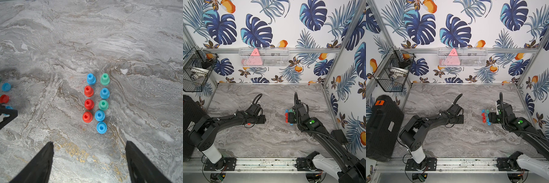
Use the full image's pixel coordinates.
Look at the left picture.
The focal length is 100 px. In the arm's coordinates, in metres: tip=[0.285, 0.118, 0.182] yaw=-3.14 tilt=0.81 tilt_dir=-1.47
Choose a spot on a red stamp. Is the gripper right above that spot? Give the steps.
Red stamp: at (88, 104)
Where the gripper would land: (98, 136)
Gap right in the picture ≈ -0.020 m
Gap up in the picture ≈ 0.067 m
Picture right, in the arm's axes = (cos(yaw), sin(yaw)) = (cos(-3.14), sin(-3.14)) = (-1.000, -0.002)
Picture up, in the arm's axes = (-sin(yaw), cos(yaw)) = (0.002, -1.000)
Move = gap right × picture right + gap up × picture up = -0.020 × (-1.000, -0.002) + 0.067 × (0.002, -1.000) = (0.020, -0.067) m
New position = tip + move = (0.285, 0.118) + (0.020, -0.067) = (0.305, 0.051) m
Distance to move = √(0.020² + (-0.067)²) = 0.070 m
Lined up (within 0.02 m)? 0.070 ≥ 0.02, so no
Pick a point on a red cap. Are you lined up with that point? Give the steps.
Red cap: at (4, 98)
Where the gripper would land: (98, 136)
Gap right in the picture ≈ -0.282 m
Gap up in the picture ≈ 0.092 m
Picture right, in the arm's axes = (cos(yaw), sin(yaw)) = (cos(-3.14), sin(-3.14)) = (-1.000, -0.002)
Picture up, in the arm's axes = (-sin(yaw), cos(yaw)) = (0.002, -1.000)
Move = gap right × picture right + gap up × picture up = -0.282 × (-1.000, -0.002) + 0.092 × (0.002, -1.000) = (0.282, -0.091) m
New position = tip + move = (0.285, 0.118) + (0.282, -0.091) = (0.567, 0.027) m
Distance to move = √(0.282² + (-0.091)²) = 0.296 m
Lined up (within 0.02 m)? 0.296 ≥ 0.02, so no
